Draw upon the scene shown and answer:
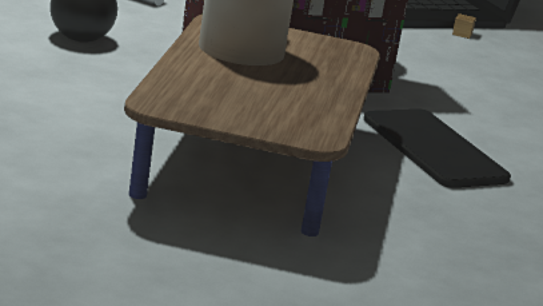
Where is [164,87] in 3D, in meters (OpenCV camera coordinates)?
(-0.084, -0.051, 1.047)

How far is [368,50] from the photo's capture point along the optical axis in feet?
3.968

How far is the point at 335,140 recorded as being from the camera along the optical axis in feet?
3.279

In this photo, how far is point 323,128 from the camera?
3.339 feet

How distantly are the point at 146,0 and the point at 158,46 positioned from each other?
13.2 cm

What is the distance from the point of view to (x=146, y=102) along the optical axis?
101.3cm

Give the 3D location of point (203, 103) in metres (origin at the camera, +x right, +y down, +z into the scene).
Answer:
(-0.052, -0.038, 1.028)

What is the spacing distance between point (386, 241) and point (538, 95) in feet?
1.450

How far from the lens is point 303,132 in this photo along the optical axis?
1.004 metres

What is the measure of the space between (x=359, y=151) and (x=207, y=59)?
171mm

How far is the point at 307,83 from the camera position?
1104 mm

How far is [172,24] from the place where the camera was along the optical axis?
4.719 feet

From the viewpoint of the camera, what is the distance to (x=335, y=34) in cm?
129.5

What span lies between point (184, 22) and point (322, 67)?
20.4 centimetres
